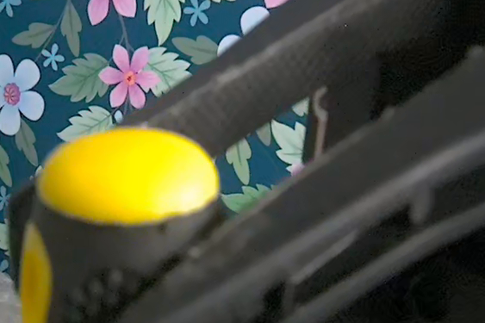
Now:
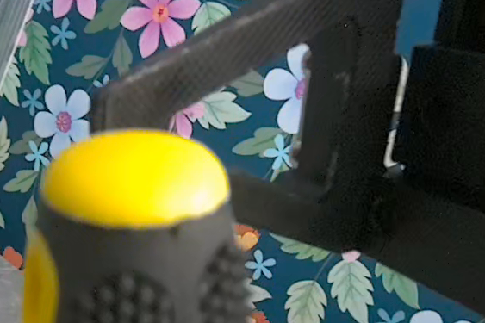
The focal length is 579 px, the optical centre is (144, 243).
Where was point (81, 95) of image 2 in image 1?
[29, 65]
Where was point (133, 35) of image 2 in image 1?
[81, 1]
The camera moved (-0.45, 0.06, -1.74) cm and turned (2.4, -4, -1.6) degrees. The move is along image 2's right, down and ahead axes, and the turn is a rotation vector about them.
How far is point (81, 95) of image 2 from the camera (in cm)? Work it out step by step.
Same point in image 1: (29, 65)
Lens distortion: small, but non-square pixels can throw off triangulation
Depth ≈ 69.4 cm
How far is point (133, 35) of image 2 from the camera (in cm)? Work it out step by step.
Same point in image 1: (81, 1)
Lens distortion: small, but non-square pixels can throw off triangulation
Depth ≈ 66.0 cm
